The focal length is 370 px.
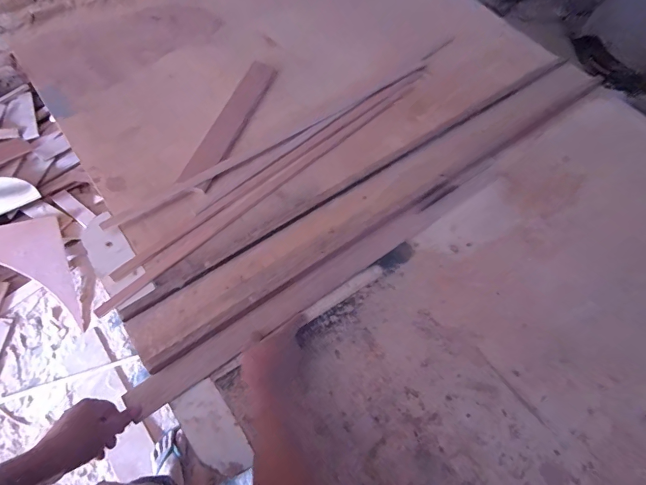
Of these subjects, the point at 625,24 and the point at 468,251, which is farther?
the point at 625,24

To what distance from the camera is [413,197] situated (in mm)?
749

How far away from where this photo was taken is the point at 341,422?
0.595 m

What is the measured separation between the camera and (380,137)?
2.757 feet

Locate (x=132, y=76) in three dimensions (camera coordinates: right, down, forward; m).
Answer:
(-0.495, -0.430, 0.964)

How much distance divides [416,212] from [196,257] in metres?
0.449

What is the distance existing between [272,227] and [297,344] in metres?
0.231

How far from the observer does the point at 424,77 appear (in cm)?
92.0

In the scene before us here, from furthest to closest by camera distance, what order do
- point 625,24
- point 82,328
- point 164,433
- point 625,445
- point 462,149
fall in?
point 625,24
point 82,328
point 164,433
point 462,149
point 625,445

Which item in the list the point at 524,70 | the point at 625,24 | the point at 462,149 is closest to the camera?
the point at 462,149

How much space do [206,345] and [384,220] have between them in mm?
406

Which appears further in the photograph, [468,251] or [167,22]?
[167,22]

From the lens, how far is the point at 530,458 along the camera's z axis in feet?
1.822

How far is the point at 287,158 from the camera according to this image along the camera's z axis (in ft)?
2.721

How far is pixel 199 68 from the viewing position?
919mm

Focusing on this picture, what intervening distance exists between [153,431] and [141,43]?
1.180 metres

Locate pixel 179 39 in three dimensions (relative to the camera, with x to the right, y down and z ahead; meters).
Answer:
(-0.388, -0.549, 1.003)

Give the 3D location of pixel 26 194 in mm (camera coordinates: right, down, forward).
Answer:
(-1174, -190, 1472)

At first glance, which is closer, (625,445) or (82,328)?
(625,445)

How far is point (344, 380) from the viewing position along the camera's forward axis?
0.621 metres

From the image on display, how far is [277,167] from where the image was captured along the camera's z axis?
0.819 meters

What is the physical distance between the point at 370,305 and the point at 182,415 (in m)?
0.365

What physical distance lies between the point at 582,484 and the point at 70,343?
1.511 m
